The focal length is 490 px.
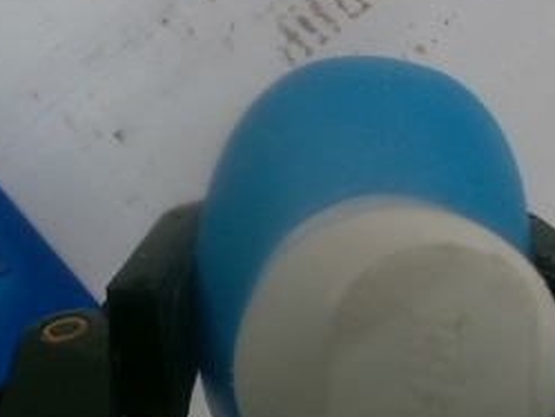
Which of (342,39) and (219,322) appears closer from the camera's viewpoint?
(219,322)

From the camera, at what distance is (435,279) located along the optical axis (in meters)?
0.055

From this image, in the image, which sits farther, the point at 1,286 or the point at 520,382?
the point at 1,286

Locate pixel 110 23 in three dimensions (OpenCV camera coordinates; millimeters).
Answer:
(-103, -114, 299)

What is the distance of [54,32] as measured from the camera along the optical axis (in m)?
0.302

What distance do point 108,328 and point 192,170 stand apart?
24.5cm

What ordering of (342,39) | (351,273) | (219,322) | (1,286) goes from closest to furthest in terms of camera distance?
(351,273) < (219,322) < (1,286) < (342,39)

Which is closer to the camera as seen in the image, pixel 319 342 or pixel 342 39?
pixel 319 342

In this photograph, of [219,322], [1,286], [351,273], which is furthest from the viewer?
[1,286]

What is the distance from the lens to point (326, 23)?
0.960 ft

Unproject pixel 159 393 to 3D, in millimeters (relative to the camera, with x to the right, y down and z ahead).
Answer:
(-18, 28, 75)

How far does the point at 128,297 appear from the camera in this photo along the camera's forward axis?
0.239ft

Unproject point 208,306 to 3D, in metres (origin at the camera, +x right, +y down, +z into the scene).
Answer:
(-0.011, 0.016, 0.081)

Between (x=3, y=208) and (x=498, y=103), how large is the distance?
314mm

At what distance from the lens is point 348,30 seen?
29.3 cm

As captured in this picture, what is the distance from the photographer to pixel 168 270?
0.078m

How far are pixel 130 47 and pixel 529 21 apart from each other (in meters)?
0.245

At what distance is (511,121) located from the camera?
0.295m

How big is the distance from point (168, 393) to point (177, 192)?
0.247 m

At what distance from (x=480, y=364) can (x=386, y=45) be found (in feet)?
0.880

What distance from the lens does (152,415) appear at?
0.250ft

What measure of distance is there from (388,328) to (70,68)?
0.304 metres

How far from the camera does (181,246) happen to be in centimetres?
8.7
